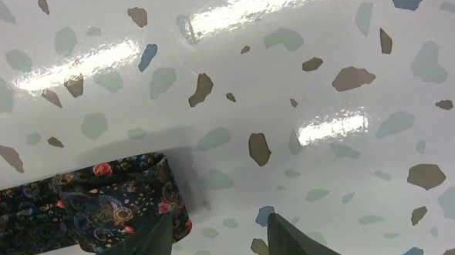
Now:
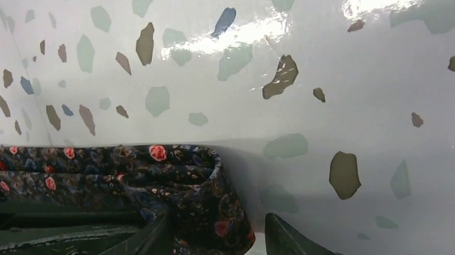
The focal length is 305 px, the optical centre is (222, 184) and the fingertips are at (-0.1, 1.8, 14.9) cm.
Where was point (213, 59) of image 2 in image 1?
[143, 84]
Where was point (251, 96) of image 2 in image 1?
[180, 107]
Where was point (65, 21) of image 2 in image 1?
out of view
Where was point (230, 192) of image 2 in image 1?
[173, 182]
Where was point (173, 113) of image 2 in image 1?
[112, 133]
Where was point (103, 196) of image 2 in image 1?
[41, 227]
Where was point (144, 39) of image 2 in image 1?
[73, 75]
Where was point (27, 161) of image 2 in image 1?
out of view
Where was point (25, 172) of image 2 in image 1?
out of view
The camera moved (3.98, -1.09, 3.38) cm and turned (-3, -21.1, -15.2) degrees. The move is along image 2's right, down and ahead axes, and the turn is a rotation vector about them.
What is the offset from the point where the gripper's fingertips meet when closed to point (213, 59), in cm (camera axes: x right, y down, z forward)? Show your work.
Same point in image 1: (143, 84)
Lens distortion: small
Without the rotation = (143, 84) rotated by (3, 21.1, 15.2) degrees = (287, 65)
Parallax in x = 287 - 213 = 74 px
Pixels from centre = 287 - 222 = 65 px
Depth = (focal length * move right - pixels from centre * move ahead) / parallax = (305 * 3.98 - 65 * 3.38) / 74 = (1213.9 - 219.7) / 74 = 994.2 / 74 = 13.4 cm
Right of the camera = (x - centre x) * depth / focal length = (213 - 222) * 13.4 / 305 = -0.4 cm
Down from the camera = (y - centre y) * depth / focal length = (59 - 184) * 13.4 / 305 = -5.5 cm
From the fingertips = (right, down, depth) - fingertips = (-0.4, -5.5, 13.4) - (-0.1, 1.8, 14.9) = (-0.3, -7.3, -1.5) cm
Between the fingers? no
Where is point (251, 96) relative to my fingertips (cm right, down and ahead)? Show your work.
Same point in image 1: (180, 107)
Lens distortion: small
Without the rotation = (180, 107) rotated by (3, 21.1, 15.2) degrees = (318, 94)
Parallax in x = 318 - 251 = 67 px
Pixels from centre = 318 - 222 = 96 px
Depth = (focal length * move right - pixels from centre * move ahead) / parallax = (305 * 3.98 - 96 * 3.38) / 67 = (1213.9 - 324.48) / 67 = 889.42 / 67 = 13.3 cm
Right of the camera = (x - centre x) * depth / focal length = (251 - 222) * 13.3 / 305 = 1.3 cm
Down from the camera = (y - centre y) * depth / focal length = (96 - 184) * 13.3 / 305 = -3.8 cm
From the fingertips = (right, down, depth) - fingertips = (1.3, -3.8, 13.3) - (-0.1, 1.8, 14.9) = (1.4, -5.6, -1.6) cm
Between the fingers? no
